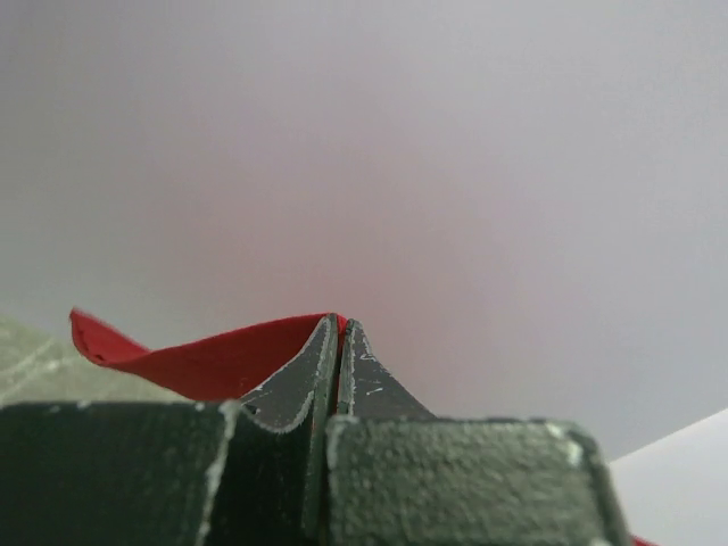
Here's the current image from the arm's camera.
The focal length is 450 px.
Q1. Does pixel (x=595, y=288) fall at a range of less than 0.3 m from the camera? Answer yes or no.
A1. no

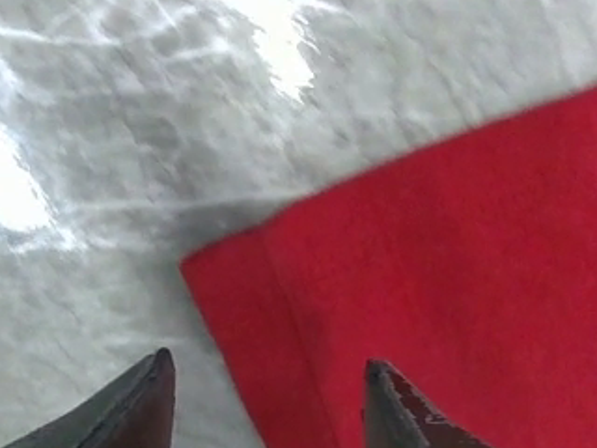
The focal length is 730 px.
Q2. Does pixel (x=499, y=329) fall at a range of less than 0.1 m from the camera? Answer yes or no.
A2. no

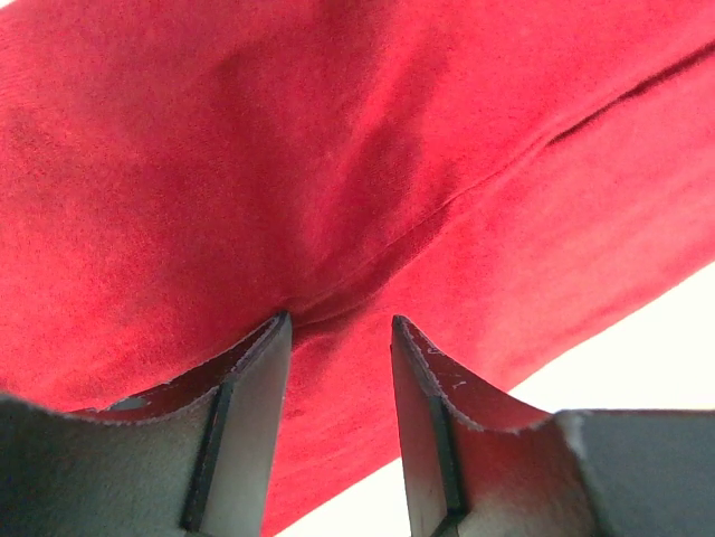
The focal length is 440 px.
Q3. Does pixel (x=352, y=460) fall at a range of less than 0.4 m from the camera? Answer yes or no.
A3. yes

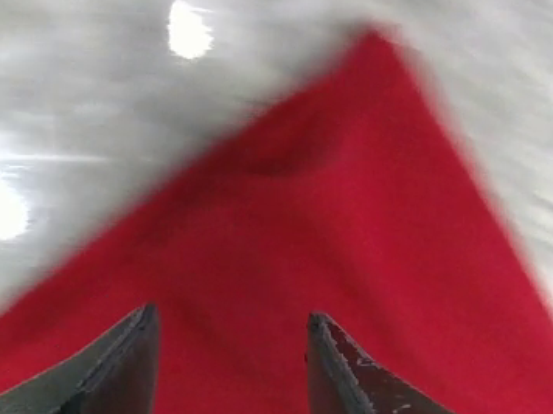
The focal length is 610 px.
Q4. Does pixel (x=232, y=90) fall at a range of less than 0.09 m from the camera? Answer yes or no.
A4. no

